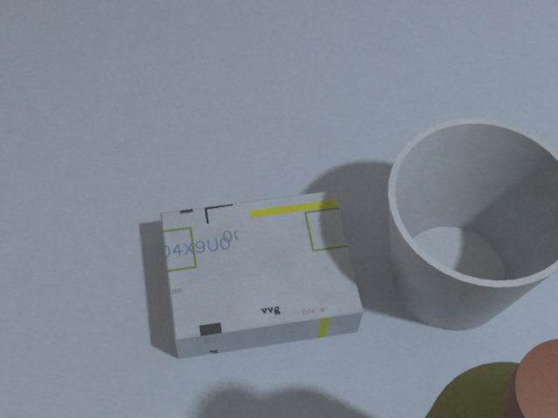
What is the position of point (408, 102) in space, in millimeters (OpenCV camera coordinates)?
(74, -61, 487)

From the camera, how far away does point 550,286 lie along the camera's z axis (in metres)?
0.430

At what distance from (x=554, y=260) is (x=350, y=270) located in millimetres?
94

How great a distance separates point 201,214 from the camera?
0.416 m

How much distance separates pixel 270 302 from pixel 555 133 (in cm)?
20.1

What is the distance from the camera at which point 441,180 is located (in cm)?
41.2

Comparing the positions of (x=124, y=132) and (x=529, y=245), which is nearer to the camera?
(x=529, y=245)

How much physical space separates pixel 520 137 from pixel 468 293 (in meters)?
0.079

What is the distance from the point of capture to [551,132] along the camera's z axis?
479 mm

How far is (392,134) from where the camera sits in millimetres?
476

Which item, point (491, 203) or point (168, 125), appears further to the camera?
point (168, 125)

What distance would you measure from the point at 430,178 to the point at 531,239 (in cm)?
5.6

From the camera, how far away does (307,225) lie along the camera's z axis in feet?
1.360

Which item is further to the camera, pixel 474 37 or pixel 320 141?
pixel 474 37

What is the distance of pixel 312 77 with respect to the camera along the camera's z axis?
49.5 centimetres

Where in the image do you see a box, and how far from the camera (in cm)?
[259, 273], 40.1 cm

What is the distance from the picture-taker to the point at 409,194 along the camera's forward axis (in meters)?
0.403

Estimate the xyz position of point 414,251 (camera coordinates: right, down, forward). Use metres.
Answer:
(0.056, 0.017, 0.351)
